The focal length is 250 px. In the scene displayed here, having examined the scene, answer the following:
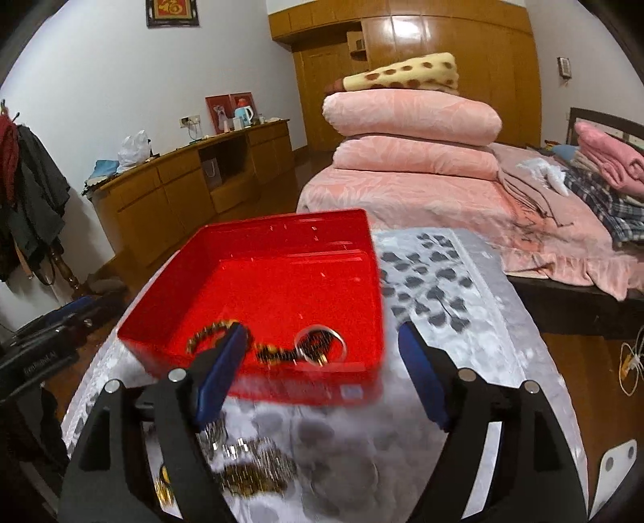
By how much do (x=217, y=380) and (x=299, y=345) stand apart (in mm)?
153

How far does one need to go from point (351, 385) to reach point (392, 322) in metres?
0.11

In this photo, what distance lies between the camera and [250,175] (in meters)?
2.10

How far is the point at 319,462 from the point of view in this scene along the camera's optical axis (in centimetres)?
13.8

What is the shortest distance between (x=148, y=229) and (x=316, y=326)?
154.4 cm

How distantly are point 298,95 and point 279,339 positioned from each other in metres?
4.16

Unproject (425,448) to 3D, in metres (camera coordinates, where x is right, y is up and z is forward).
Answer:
(0.075, -0.136, 0.133)

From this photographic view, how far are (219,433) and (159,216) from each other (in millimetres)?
1604

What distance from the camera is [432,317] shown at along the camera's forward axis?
237 millimetres

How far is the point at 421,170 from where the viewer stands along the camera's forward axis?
2.557 feet

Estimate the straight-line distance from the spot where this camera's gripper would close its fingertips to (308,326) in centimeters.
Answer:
13.1

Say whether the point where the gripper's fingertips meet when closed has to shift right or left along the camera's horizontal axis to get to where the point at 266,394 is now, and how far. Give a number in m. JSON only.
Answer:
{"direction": "left", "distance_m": 0.045}

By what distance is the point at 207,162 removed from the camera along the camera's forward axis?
166.6cm

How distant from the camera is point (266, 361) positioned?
211mm

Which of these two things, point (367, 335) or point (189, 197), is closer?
point (367, 335)

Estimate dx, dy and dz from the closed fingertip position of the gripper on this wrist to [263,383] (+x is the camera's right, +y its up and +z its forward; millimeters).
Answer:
(-43, -49, 30)

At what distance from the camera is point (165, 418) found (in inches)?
1.95

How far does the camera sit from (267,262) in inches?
14.29

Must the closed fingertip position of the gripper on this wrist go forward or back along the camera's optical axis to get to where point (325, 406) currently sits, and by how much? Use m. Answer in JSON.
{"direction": "forward", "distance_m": 0.049}

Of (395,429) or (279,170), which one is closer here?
(395,429)

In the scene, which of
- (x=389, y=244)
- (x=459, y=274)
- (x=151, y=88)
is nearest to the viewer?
(x=459, y=274)

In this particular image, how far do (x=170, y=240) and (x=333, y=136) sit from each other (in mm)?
3039

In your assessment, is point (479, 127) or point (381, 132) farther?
point (381, 132)

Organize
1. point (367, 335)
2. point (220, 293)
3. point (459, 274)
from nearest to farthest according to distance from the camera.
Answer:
point (367, 335) < point (459, 274) < point (220, 293)

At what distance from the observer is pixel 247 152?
2.04m

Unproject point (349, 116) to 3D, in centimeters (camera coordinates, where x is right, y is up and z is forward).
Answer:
(9.2, 52.0, 75.8)

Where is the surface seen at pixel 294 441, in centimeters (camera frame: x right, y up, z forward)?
(-2.2, -13.7, 15.4)
